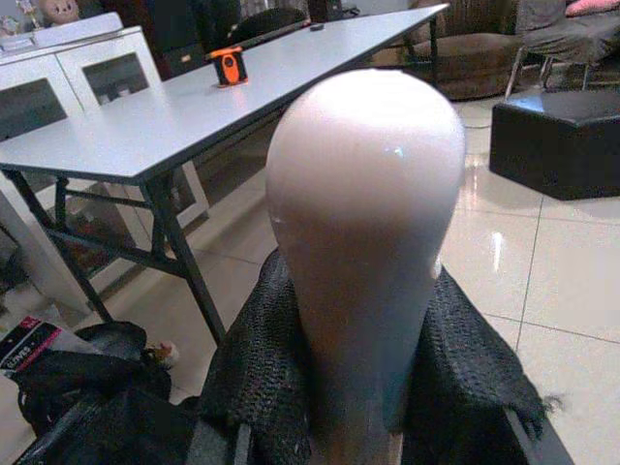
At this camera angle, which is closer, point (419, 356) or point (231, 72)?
point (419, 356)

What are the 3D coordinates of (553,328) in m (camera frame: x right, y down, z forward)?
(0.560, 0.221, 0.910)

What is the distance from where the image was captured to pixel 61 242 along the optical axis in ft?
3.153

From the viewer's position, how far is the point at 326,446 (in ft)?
0.267

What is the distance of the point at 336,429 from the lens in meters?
0.070

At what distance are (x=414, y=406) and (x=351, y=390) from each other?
1.1 centimetres

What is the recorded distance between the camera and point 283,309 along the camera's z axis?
63mm

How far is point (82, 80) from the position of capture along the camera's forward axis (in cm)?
119.8

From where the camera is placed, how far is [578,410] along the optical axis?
75.9 cm

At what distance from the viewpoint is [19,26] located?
1269 millimetres

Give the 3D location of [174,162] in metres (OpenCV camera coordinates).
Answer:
(-0.200, -0.104, 0.572)

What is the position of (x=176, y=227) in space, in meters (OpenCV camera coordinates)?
(-0.222, -0.011, 0.644)

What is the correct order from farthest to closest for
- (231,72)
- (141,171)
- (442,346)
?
(231,72), (141,171), (442,346)

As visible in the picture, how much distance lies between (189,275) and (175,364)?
18.45 inches

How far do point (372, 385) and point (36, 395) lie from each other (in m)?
0.929

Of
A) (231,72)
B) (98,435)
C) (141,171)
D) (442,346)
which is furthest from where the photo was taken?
(231,72)

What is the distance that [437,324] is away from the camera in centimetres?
6.0

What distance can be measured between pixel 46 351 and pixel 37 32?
2.868ft

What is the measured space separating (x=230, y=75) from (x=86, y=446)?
0.798m

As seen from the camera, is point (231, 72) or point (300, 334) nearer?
point (300, 334)

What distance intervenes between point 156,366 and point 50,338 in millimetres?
253

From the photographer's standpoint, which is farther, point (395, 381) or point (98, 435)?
point (98, 435)

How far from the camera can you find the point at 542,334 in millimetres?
904
